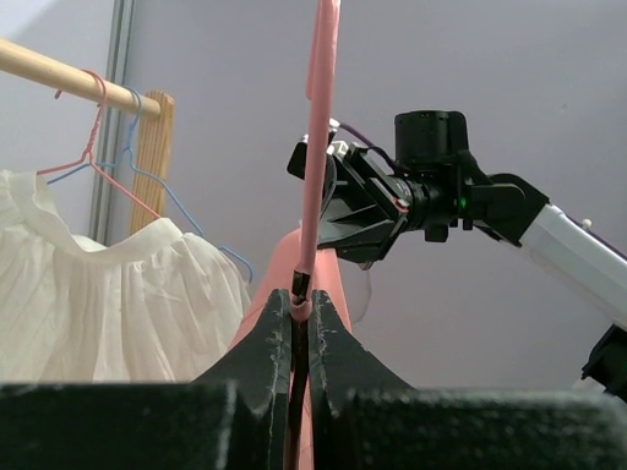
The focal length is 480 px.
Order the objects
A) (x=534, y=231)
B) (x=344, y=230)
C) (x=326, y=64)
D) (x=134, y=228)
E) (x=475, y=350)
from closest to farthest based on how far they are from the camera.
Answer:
1. (x=326, y=64)
2. (x=344, y=230)
3. (x=534, y=231)
4. (x=134, y=228)
5. (x=475, y=350)

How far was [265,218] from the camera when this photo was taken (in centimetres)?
92.1

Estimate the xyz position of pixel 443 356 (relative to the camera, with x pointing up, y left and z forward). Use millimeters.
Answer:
(-216, -231, 844)

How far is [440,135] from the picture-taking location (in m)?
0.485

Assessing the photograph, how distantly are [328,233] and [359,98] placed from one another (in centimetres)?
53.8

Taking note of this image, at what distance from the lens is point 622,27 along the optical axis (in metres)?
0.760

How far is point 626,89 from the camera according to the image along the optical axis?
29.97 inches

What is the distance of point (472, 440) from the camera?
0.106 ft

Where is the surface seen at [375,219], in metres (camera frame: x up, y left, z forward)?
(0.013, -0.054, 0.421)

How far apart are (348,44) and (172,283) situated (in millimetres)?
569

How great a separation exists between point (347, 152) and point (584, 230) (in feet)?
0.846

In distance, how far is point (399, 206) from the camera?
0.415 m

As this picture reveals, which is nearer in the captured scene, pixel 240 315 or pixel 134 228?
pixel 240 315

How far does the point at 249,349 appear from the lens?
95 mm

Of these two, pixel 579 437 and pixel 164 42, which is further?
pixel 164 42

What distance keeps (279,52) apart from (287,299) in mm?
853

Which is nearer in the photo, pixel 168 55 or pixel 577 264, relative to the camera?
pixel 577 264

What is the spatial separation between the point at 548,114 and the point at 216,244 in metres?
0.637

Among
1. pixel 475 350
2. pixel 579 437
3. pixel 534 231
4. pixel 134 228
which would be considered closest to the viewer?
pixel 579 437

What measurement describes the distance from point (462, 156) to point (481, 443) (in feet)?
1.583

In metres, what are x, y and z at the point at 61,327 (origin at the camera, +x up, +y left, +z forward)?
(-0.103, 0.279, 0.521)

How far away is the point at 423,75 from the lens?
839 millimetres

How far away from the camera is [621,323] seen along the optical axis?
490 millimetres
